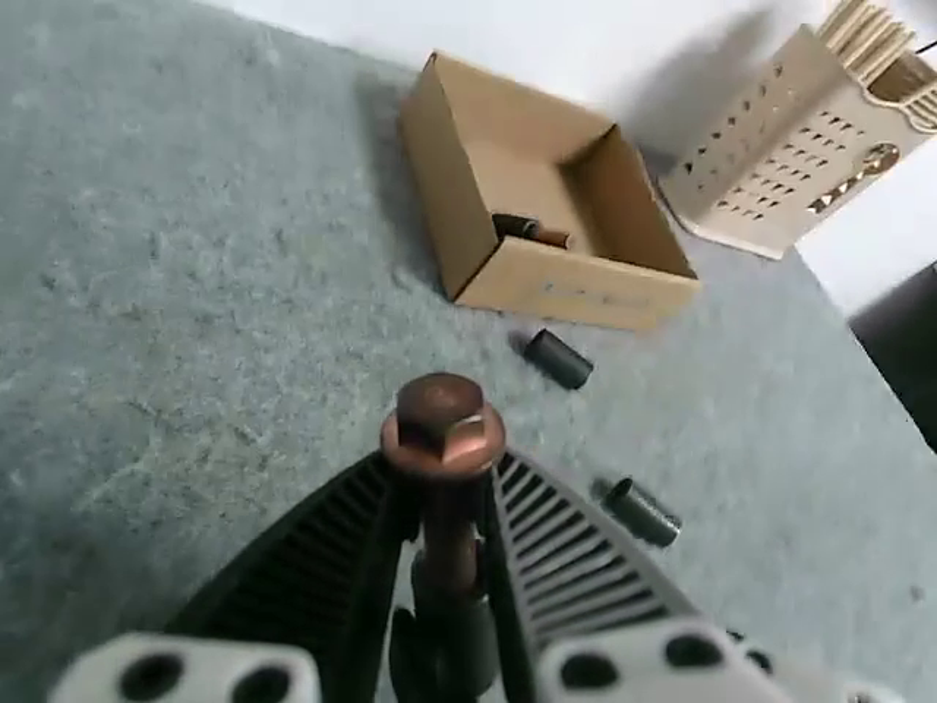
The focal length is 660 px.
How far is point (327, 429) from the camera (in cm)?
29.8
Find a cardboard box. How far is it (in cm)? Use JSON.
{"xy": [495, 145], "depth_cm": 53.4}
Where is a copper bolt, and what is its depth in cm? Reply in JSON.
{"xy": [444, 435], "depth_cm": 11.5}
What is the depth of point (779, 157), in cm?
57.1
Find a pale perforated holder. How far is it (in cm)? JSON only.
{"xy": [805, 139], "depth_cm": 56.0}
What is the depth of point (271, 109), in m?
0.41
